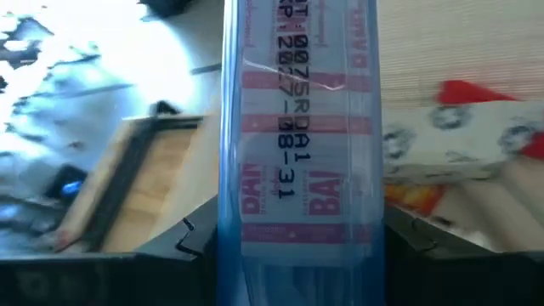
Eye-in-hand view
Tell me how far into the scene point (354, 150) sits, measured from the camera.
Answer:
0.065 metres.
Estimate depth: point (257, 293).
Answer:
0.062 metres.
Work out how far point (253, 180) is from the camera's viewpoint.
Answer:
0.065 metres.
What is the true 3D distance from point (354, 150) to point (185, 226)?
Answer:
0.046 metres.
What's the camera depth reading for point (331, 39)?
Answer:
0.069 metres.
